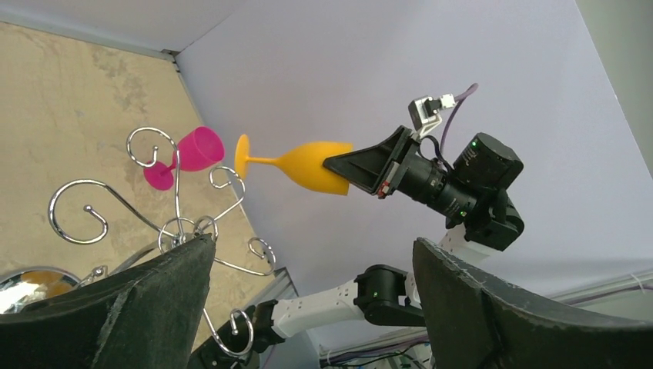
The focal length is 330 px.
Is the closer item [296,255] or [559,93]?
[559,93]

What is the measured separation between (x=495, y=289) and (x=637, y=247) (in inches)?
34.71

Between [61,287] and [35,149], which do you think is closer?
[61,287]

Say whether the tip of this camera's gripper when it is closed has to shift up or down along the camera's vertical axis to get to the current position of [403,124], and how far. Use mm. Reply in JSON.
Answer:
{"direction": "up", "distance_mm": 183}

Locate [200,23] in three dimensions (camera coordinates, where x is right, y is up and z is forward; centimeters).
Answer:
(-36.6, 45.8, 91.5)

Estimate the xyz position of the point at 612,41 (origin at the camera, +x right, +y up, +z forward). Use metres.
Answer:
(1.259, 0.656, 1.466)

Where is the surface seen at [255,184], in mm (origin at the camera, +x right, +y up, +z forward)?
(-231, 10, 1001)

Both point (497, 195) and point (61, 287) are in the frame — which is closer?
point (497, 195)

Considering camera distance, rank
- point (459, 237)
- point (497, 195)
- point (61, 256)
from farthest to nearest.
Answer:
point (61, 256)
point (459, 237)
point (497, 195)

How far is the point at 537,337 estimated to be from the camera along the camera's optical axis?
2.37 inches

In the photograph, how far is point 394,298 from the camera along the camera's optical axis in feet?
1.891

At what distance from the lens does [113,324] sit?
0.076 meters

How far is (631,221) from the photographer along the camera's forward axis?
2.300 ft

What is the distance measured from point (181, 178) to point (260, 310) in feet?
1.222

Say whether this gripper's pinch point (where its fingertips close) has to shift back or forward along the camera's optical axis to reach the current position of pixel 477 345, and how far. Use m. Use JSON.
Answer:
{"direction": "back", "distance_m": 0.065}

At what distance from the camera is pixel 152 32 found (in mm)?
854

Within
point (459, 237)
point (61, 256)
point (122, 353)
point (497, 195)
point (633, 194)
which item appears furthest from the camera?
point (633, 194)

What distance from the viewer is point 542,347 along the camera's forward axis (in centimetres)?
5.9

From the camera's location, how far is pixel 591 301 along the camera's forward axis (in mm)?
732

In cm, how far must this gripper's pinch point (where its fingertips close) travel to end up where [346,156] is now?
32.1

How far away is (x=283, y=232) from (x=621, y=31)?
171.0 cm

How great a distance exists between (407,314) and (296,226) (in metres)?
0.488

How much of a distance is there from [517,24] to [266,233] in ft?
2.759

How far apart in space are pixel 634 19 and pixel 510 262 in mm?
1420

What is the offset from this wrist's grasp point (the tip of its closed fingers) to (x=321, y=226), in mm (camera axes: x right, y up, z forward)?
(-21, -88, 806)

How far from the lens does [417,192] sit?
0.446 m

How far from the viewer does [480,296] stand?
83 millimetres
